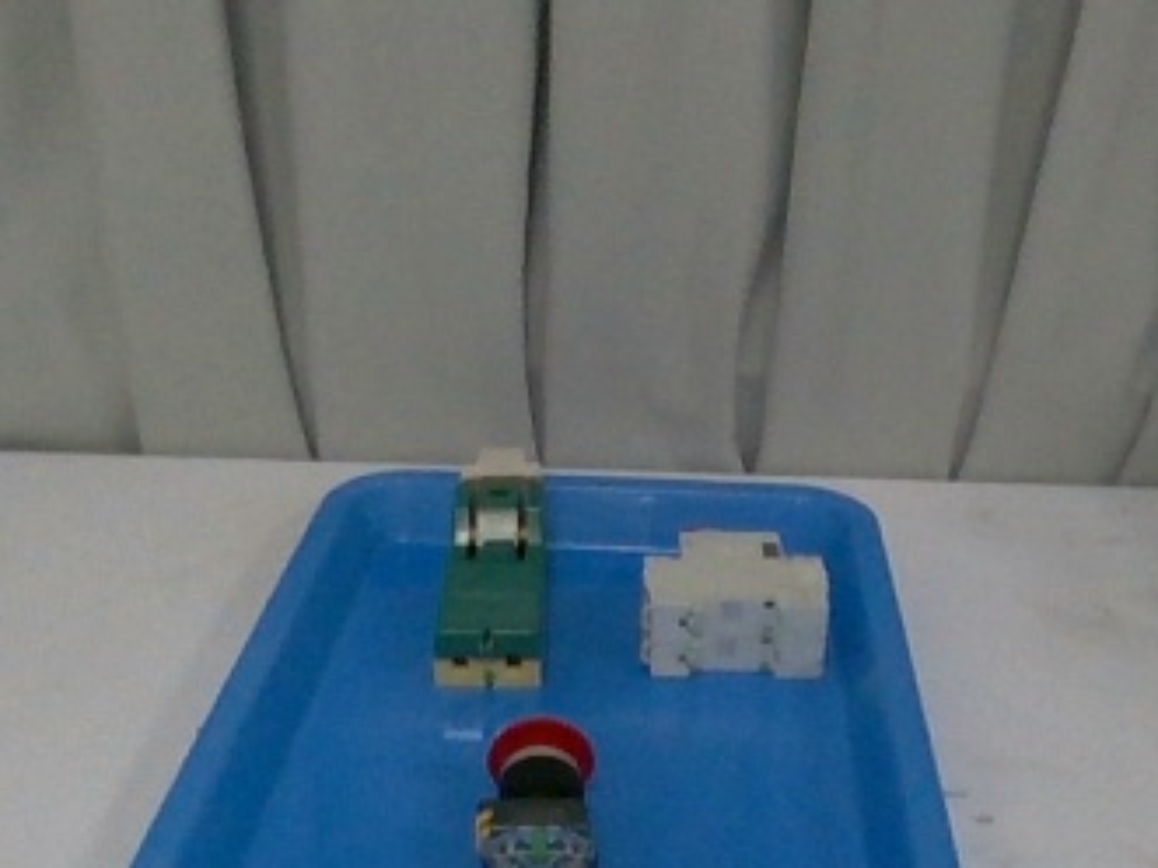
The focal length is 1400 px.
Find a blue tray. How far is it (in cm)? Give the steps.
Pixel: (771, 813)
Edge pixels: (212, 713), (928, 746)
Apparent span = √((928 − 212)² + (746 − 713)²) = 717 px
Real span ≈ 26.2 cm
Distance from the camera = focal length × real span / apparent span = 1400 × 26.2 / 717 = 51.2 cm
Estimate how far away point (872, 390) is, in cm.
73.1
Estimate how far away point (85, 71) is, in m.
0.64
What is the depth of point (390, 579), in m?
0.67
